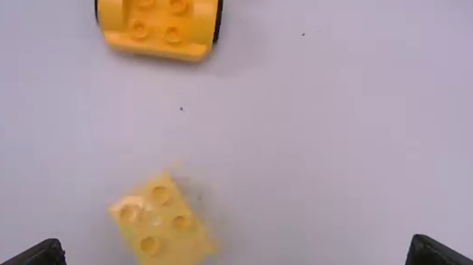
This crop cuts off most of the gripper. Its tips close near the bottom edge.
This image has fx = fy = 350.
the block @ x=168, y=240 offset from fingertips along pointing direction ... 51 millimetres
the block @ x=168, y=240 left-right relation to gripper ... Left
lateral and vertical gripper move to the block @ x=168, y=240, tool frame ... Left by 31 millimetres / down by 42 millimetres
